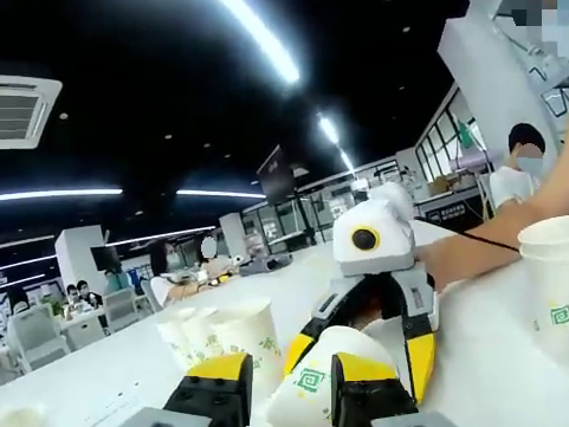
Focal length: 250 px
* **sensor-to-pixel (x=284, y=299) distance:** 54.5 centimetres
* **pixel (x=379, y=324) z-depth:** 26.8 centimetres
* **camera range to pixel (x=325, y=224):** 520.9 centimetres
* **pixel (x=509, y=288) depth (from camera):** 19.5 centimetres
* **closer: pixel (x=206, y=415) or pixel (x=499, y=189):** pixel (x=206, y=415)
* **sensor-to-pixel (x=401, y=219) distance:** 23.2 centimetres
